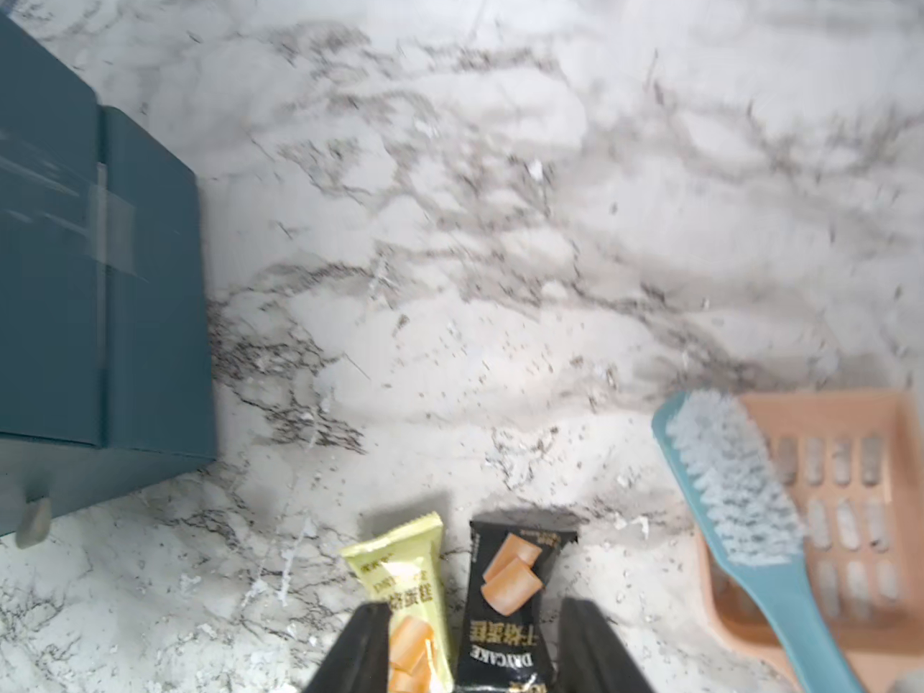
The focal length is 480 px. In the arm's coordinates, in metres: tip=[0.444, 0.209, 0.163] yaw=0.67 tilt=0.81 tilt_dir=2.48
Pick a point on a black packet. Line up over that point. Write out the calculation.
Black packet: pixel (508, 602)
Spot straight below the gripper: (532, 580)
Gap right in the picture ≈ -0.011 m
Gap up in the picture ≈ -0.009 m
Picture right, in the arm's axes = (cos(yaw), sin(yaw)) = (cos(0.67), sin(0.67)) = (0.784, 0.621)
Picture up, in the arm's axes = (-sin(yaw), cos(yaw)) = (-0.621, 0.784)
Move = gap right · picture right + gap up · picture up = -0.011 · (0.784, 0.621) + (-0.009) · (-0.621, 0.784) = (-0.003, -0.014) m
Target = tip + move = (0.444, 0.209) + (-0.003, -0.014) = (0.441, 0.195) m
Distance to move = √((-0.003)² + (-0.014)²) = 0.014 m
Lined up to begin with (within 0.02 m)? 0.014 < 0.02, so yes
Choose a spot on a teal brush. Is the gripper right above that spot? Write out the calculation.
Teal brush: pixel (731, 484)
Spot straight below the gripper: (532, 580)
Gap right in the picture ≈ 0.081 m
Gap up in the picture ≈ 0.036 m
Picture right, in the arm's axes = (cos(yaw), sin(yaw)) = (cos(0.67), sin(0.67)) = (0.784, 0.621)
Picture up, in the arm's axes = (-sin(yaw), cos(yaw)) = (-0.621, 0.784)
Move = gap right · picture right + gap up · picture up = 0.081 · (0.784, 0.621) + 0.036 · (-0.621, 0.784) = (0.041, 0.079) m
Target = tip + move = (0.444, 0.209) + (0.041, 0.079) = (0.485, 0.288) m
Distance to move = √(0.041² + 0.079²) = 0.089 m
Lined up (within 0.02 m)? 0.089 ≥ 0.02, so no
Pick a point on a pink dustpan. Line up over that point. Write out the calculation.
Pink dustpan: pixel (845, 515)
Spot straight below the gripper: (532, 580)
Gap right in the picture ≈ 0.134 m
Gap up in the picture ≈ 0.026 m
Picture right, in the arm's axes = (cos(yaw), sin(yaw)) = (cos(0.67), sin(0.67)) = (0.784, 0.621)
Picture up, in the arm's axes = (-sin(yaw), cos(yaw)) = (-0.621, 0.784)
Move = gap right · picture right + gap up · picture up = 0.134 · (0.784, 0.621) + 0.026 · (-0.621, 0.784) = (0.089, 0.104) m
Target = tip + move = (0.444, 0.209) + (0.089, 0.104) = (0.533, 0.313) m
Distance to move = √(0.089² + 0.104²) = 0.137 m
Lined up to begin with (within 0.02 m)? 0.137 ≥ 0.02, so no
